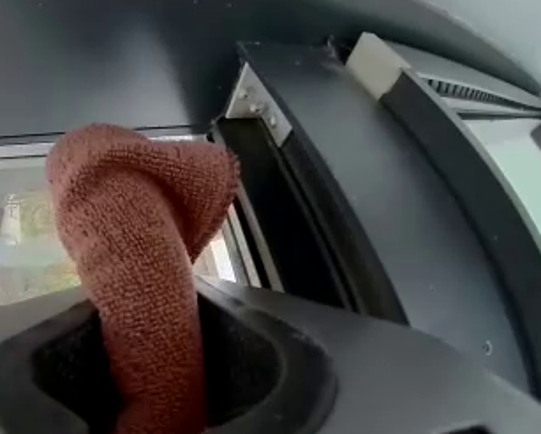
How far does the point at (333, 32) lie from the point of view of this shot? [cm] Digits only.

15.1

Between the cloth at pixel (134, 228) and the point at (187, 62), what's the distance? [cm] Digits only.

10.4

What's the camera's distance to the cloth at pixel (134, 228)? [cm] Digits only.

7.2

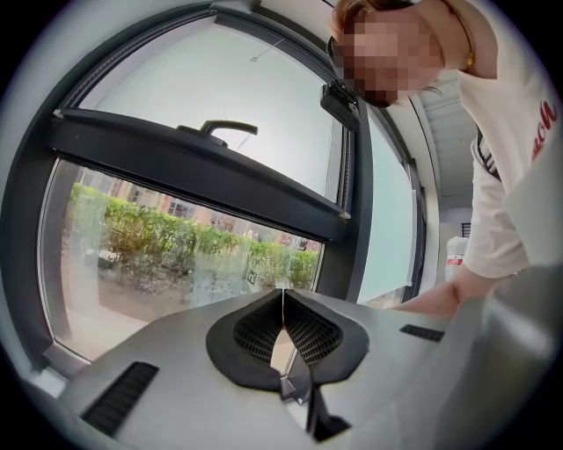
How far does the handle at pixel (231, 125) lie from the point of view of this shot? [cm] Digits only.

24.3

Between the point at (345, 244) and the handle at pixel (231, 125), what's the distance? [cm] Digits only.

43.1

What's the camera's distance to the point at (383, 280)? [cm] Digits only.

66.9

